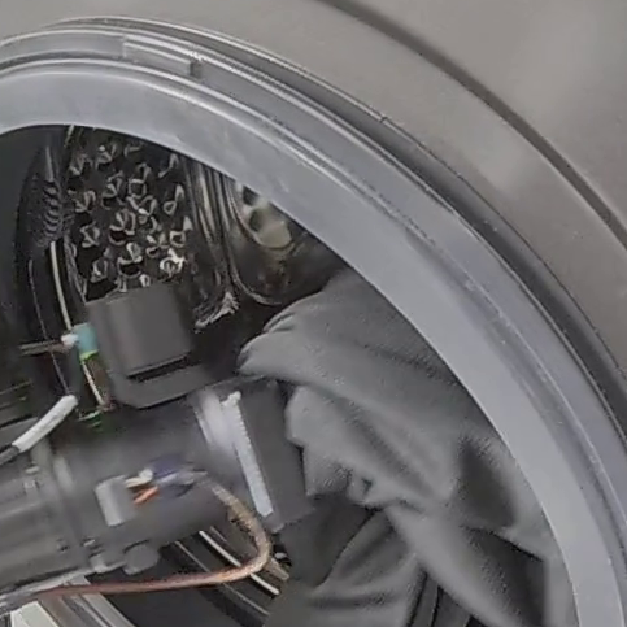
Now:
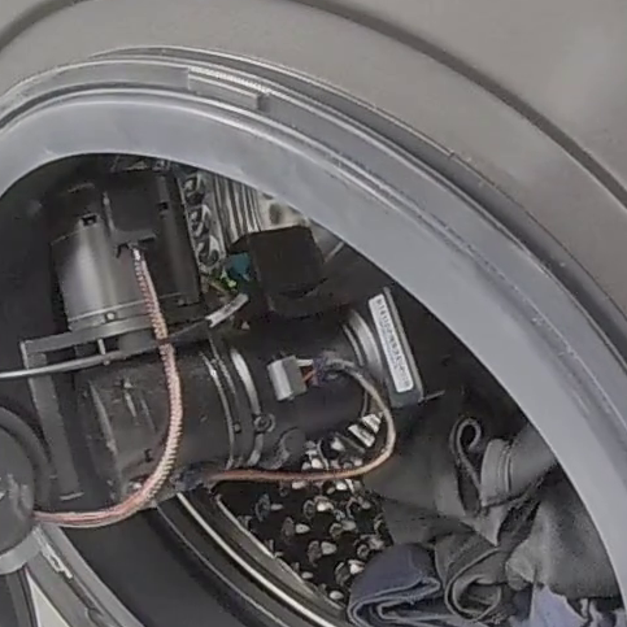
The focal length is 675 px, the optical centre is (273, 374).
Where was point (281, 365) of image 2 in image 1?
moved
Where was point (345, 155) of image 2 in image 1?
[277, 120]
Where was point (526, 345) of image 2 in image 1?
[458, 311]
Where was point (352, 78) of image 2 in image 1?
[283, 43]
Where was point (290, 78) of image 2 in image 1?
[237, 49]
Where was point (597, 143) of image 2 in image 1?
[525, 103]
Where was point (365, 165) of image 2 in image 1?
[296, 130]
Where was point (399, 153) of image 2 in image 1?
[328, 117]
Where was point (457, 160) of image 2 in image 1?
[386, 123]
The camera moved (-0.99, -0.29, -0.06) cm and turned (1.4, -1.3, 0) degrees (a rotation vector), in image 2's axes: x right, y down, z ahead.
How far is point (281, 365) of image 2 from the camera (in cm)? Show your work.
Match in image 1: it moved, so can't triangulate
Depth ≈ 24.9 cm
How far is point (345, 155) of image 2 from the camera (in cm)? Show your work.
Match in image 1: (277, 120)
Lens distortion: too large to triangulate
Depth ≈ 11.9 cm
